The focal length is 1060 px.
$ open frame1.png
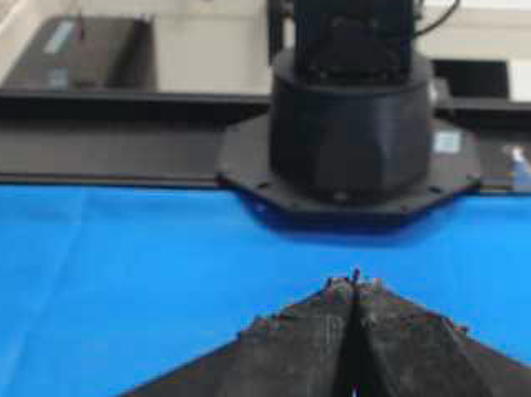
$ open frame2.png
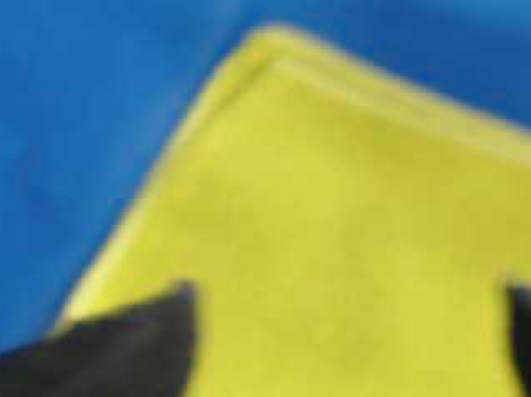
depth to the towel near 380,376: 11.8 inches
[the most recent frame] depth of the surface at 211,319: 12.1 inches
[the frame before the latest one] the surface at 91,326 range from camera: 5.7 inches
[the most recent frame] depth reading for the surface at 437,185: 13.4 inches
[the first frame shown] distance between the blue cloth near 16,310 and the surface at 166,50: 33.0 inches
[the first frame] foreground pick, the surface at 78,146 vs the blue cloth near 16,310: the blue cloth near 16,310
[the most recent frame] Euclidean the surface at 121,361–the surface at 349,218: 7.7 inches
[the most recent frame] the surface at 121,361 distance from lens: 5.6 inches
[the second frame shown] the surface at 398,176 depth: 13.5 inches
